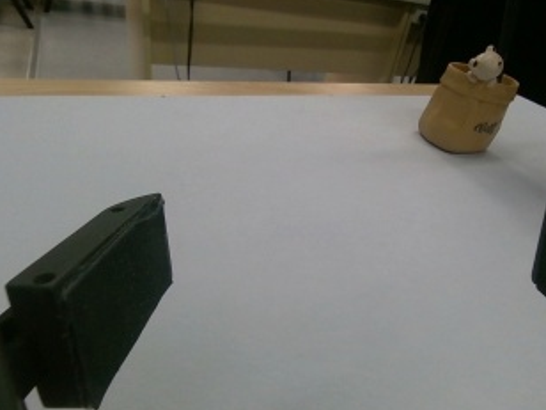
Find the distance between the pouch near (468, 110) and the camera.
The pouch near (468, 110) sits about 364 mm away.

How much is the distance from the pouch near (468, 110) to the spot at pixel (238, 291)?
Looks like 300 mm.

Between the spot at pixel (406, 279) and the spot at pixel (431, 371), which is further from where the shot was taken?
The spot at pixel (406, 279) is further away.

